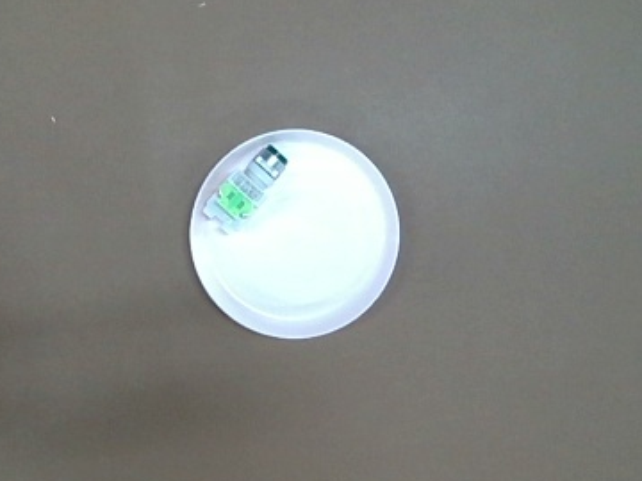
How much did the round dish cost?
I can't tell its price from the photo.

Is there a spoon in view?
No, there's no spoon.

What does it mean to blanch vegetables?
Boil them briefly, then cool them quickly.

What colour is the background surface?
The surface is greyish brown.

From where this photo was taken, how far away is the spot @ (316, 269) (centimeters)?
62.3 cm

